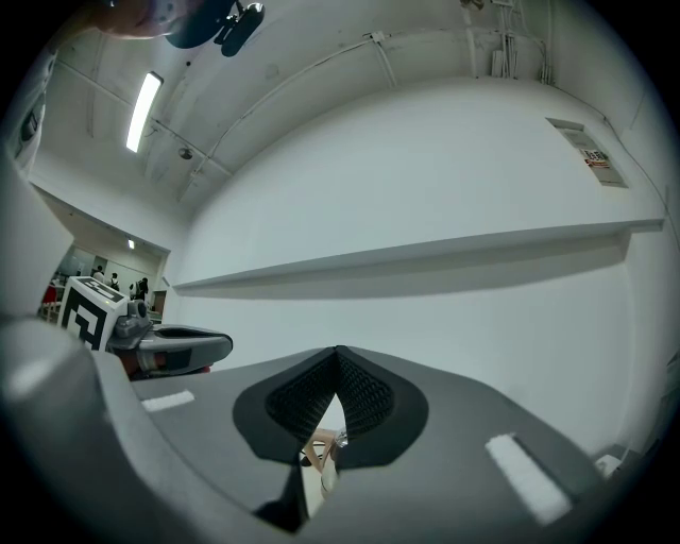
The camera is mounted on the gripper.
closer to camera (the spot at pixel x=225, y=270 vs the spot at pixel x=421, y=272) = spot at pixel x=421, y=272
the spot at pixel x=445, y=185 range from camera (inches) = 19.9
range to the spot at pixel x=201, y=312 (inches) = 54.4
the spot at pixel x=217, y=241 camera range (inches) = 49.5
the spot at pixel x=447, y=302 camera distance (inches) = 21.1
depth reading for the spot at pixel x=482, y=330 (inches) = 17.6
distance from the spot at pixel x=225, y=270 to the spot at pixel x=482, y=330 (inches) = 57.6
